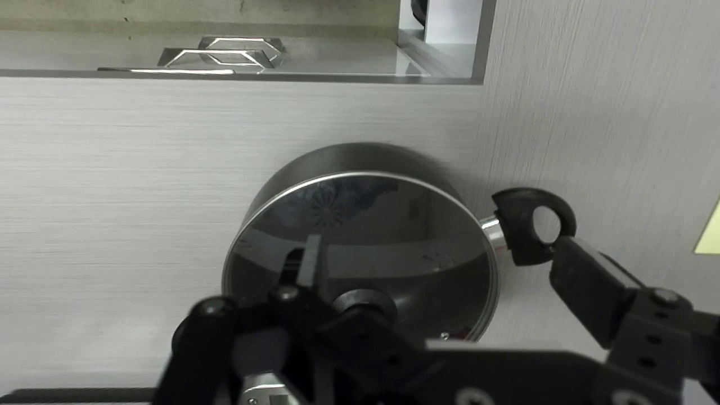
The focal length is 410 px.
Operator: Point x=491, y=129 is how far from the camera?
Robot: Approx. 41.8 centimeters.
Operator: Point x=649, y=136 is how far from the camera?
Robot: Approx. 42.5 centimeters.
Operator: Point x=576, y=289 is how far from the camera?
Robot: Approx. 14.5 centimeters.
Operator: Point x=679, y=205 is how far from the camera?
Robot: Approx. 46.3 centimeters.
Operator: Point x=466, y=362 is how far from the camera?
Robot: Approx. 9.2 centimeters.
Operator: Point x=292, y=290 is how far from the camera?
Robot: Approx. 11.5 centimeters.
